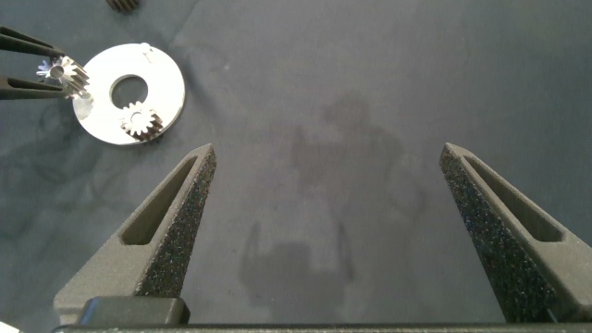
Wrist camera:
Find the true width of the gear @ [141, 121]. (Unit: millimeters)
47
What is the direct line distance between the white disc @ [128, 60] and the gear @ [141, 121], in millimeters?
94
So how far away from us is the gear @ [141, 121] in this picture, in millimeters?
356
